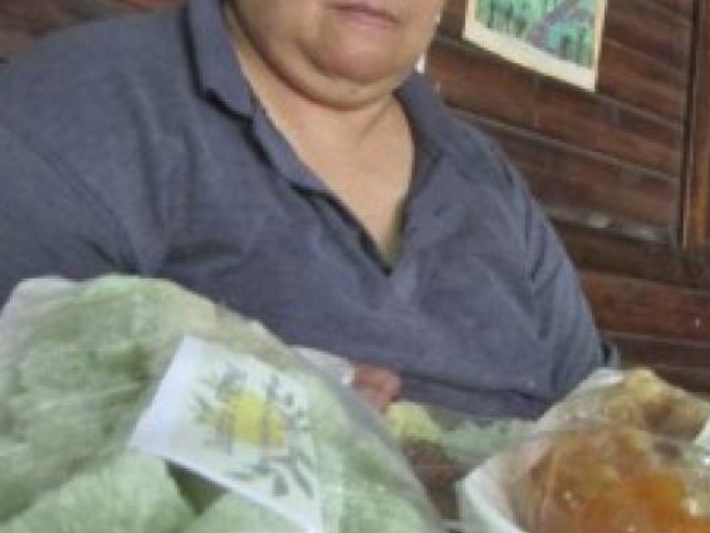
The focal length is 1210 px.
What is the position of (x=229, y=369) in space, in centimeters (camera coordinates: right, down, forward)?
(-6, 5, 64)

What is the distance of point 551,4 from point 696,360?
130cm

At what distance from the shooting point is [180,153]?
1.40 m

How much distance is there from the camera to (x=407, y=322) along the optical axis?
1466 millimetres

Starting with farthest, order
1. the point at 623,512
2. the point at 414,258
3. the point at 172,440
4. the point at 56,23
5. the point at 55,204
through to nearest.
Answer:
the point at 56,23, the point at 414,258, the point at 55,204, the point at 623,512, the point at 172,440

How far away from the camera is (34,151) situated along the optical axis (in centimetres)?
129

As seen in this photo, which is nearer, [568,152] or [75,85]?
[75,85]

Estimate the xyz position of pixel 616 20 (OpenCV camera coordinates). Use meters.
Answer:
(0.77, -0.73, 3.52)

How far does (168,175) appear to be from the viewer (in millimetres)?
1390

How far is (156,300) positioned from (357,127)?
3.16ft

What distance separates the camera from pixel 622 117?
11.7 feet

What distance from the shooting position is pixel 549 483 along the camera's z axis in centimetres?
70

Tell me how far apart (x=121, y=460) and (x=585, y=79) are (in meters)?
3.04

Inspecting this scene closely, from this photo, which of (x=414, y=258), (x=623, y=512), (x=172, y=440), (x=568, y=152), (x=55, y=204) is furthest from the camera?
(x=568, y=152)

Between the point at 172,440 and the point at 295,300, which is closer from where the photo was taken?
the point at 172,440

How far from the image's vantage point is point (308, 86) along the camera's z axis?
1.60 m

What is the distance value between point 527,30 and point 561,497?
105 inches

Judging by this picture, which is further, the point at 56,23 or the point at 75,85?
the point at 56,23

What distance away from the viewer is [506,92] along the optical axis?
317 cm

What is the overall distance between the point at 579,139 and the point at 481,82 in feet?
1.50

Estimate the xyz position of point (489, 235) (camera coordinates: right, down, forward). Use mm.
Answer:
(187, -43, 1662)

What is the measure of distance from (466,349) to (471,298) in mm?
79

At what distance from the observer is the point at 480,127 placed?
10.1 ft
